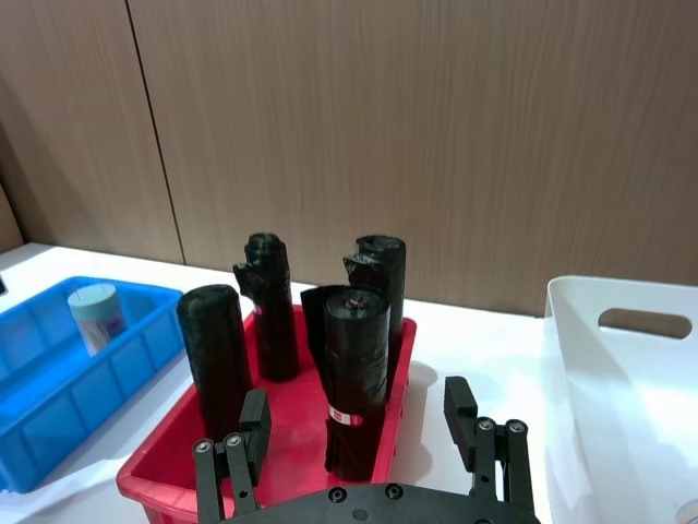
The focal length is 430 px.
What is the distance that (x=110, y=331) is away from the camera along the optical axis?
48.9 centimetres

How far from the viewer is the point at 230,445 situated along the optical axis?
5.36 inches

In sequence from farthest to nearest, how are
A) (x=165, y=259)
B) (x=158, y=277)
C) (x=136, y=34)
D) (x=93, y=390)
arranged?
(x=165, y=259) → (x=158, y=277) → (x=136, y=34) → (x=93, y=390)

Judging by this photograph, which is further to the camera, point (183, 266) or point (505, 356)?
point (183, 266)

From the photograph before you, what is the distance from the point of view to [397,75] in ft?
1.642

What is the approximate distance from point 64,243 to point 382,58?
0.714 metres

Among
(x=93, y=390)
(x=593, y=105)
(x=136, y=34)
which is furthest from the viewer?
(x=136, y=34)

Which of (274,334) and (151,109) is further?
(151,109)

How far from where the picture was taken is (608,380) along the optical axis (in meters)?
0.441

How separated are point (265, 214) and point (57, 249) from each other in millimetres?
482

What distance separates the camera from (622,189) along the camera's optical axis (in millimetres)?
470

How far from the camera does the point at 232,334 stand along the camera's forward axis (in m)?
0.322

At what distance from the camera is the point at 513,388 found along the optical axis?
45.3 cm

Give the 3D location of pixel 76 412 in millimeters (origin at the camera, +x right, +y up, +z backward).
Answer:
(-247, -136, -388)

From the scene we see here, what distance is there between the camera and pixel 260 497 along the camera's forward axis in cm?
34.5

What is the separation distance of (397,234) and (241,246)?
0.850 ft

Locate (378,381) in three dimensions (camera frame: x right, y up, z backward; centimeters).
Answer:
(2.3, -8.6, -31.1)

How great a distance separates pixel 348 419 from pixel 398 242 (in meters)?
0.158

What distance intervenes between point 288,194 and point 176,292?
20.8cm

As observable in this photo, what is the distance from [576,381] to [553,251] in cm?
15.9

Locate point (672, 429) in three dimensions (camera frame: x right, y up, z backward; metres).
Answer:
(0.298, -0.153, -0.391)

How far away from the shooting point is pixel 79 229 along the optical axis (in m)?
0.803

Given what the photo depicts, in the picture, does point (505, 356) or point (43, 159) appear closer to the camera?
point (505, 356)
